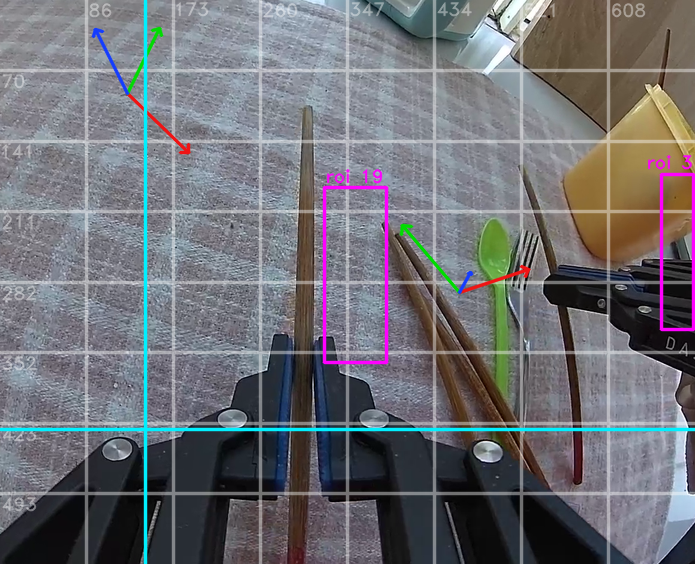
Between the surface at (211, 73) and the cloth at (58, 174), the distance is 11.4 centimetres.
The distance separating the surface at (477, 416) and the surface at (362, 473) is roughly 13.6 centimetres.
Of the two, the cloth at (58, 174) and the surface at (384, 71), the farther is the surface at (384, 71).
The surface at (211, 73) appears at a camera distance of 19.3 centimetres.
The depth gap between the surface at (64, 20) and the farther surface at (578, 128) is 23.8 centimetres.
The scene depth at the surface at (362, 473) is 7.1 centimetres.
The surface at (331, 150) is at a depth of 20.6 centimetres.
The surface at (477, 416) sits 18.4 centimetres from the camera.
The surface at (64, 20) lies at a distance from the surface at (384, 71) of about 26.1 centimetres.
